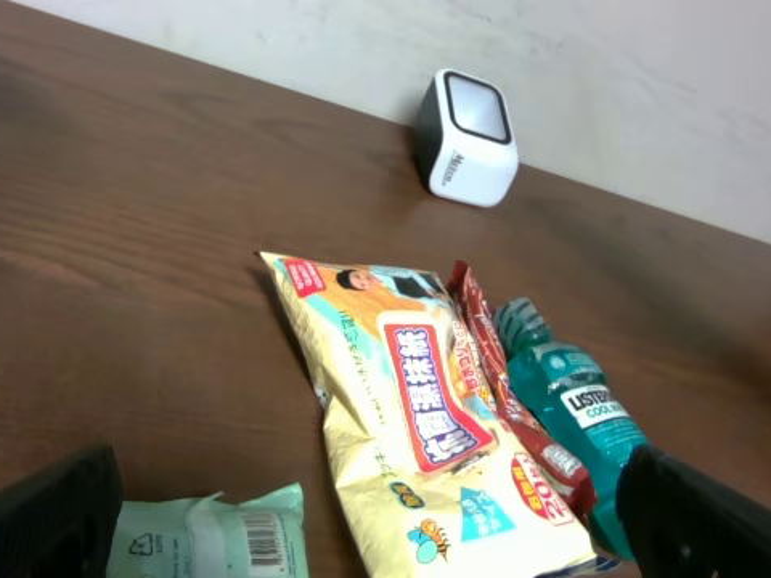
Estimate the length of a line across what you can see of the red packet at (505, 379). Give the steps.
Actual span: about 15.9 cm
Edges: (449, 281), (584, 515)
Span in pixels = sqrt((584 - 449)^2 + (515 - 281)^2) = 270 px
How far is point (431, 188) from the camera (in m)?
0.504
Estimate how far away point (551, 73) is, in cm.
58.9
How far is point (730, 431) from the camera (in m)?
0.423
